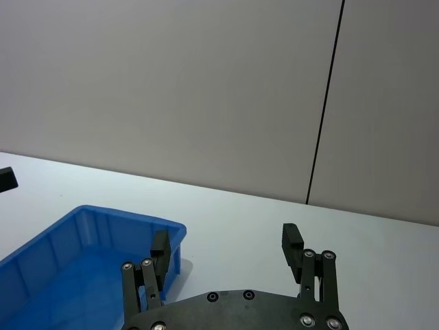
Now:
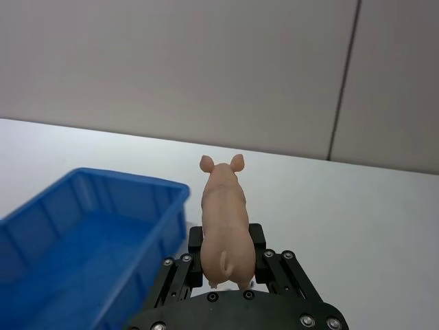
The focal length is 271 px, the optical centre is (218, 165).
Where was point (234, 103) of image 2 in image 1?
[225, 150]
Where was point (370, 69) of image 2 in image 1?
[340, 128]
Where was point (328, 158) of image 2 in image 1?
[307, 202]
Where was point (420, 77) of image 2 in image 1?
[380, 137]
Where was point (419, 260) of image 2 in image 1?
[384, 296]
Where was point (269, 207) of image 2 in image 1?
[254, 246]
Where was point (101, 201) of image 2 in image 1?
[101, 237]
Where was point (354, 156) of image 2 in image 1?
[329, 201]
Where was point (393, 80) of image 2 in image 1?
[359, 139]
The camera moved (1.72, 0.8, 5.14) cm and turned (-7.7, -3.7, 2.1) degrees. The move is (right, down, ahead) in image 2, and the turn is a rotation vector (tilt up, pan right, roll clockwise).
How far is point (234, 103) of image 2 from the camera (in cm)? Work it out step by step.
Same point in image 1: (225, 150)
Lens distortion: small
Corrected for the turn = (225, 150) rotated by (7.7, 3.7, -2.1) degrees = (242, 112)
Shift in y = 112 - 103 = 9 px, too small to triangulate
Depth by eye ≈ 51.1 cm
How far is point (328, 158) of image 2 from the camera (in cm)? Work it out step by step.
Same point in image 1: (307, 202)
Lens distortion: small
Corrected for the turn = (307, 202) rotated by (7.7, 3.7, -2.1) degrees = (327, 162)
Shift in y = 162 - 158 = 4 px, too small to triangulate
Depth by eye ≈ 51.0 cm
